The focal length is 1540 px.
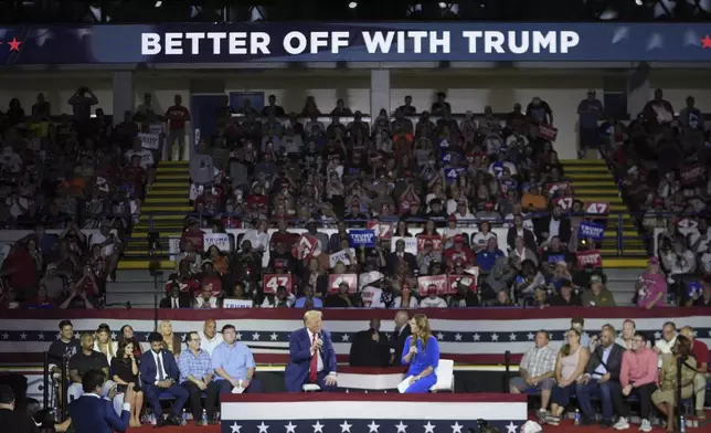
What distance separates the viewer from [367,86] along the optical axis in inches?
1453

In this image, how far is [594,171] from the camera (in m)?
33.9

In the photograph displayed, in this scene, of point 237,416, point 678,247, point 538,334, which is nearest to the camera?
point 237,416

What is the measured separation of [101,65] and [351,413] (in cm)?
1629

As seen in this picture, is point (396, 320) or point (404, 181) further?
point (404, 181)

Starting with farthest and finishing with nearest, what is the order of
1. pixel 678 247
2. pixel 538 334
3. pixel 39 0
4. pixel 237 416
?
pixel 39 0, pixel 678 247, pixel 538 334, pixel 237 416

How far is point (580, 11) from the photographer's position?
3272 centimetres

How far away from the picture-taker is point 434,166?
101 ft

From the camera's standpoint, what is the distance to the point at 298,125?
33.3m

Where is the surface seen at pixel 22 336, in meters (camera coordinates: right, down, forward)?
(-5.19, 1.87, 24.02)

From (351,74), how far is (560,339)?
14478mm

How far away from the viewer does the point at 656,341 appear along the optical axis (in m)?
22.8

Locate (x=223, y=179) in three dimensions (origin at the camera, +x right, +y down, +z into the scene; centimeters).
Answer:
(-264, -74, 3080)

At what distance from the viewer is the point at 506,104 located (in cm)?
3672

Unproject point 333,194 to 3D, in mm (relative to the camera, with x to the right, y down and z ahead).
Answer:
(-419, -419, 29984)

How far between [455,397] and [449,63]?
15926mm

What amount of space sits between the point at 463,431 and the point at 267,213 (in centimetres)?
1183

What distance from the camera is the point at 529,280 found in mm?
25984

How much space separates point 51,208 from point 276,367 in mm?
7828

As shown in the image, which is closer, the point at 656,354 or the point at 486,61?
the point at 656,354

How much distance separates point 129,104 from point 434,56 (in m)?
7.11

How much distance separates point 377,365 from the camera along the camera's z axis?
2188cm

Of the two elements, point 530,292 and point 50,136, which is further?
point 50,136
